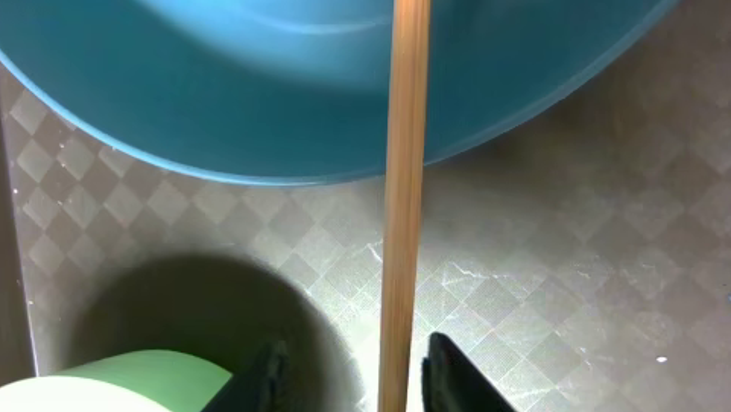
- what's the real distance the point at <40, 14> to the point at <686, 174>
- 18.0 centimetres.
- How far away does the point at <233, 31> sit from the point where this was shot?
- 15.5 centimetres.
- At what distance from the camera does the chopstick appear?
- 9.4 centimetres.
